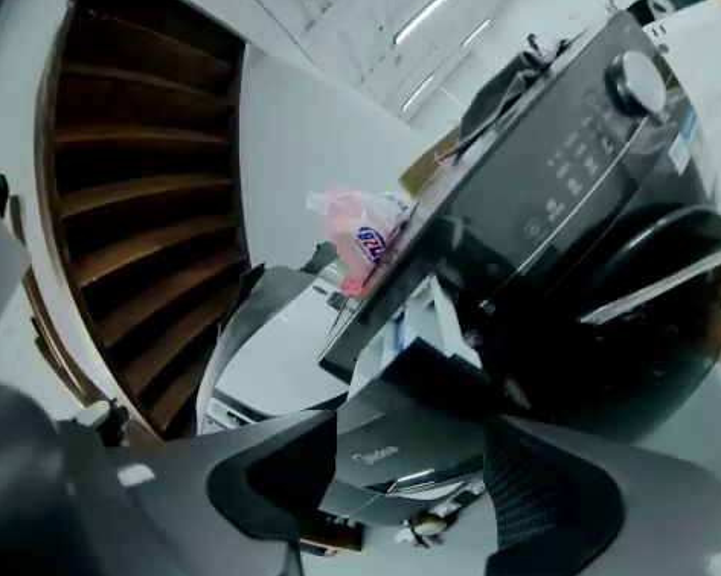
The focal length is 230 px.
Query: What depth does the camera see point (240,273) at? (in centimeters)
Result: 182.5
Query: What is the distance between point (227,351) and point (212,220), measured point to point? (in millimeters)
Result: 1310
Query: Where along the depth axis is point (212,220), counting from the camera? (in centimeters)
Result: 146.8
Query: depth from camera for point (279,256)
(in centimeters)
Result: 177.7
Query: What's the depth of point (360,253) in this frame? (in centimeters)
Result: 32.0
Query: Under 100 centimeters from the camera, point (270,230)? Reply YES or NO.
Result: NO
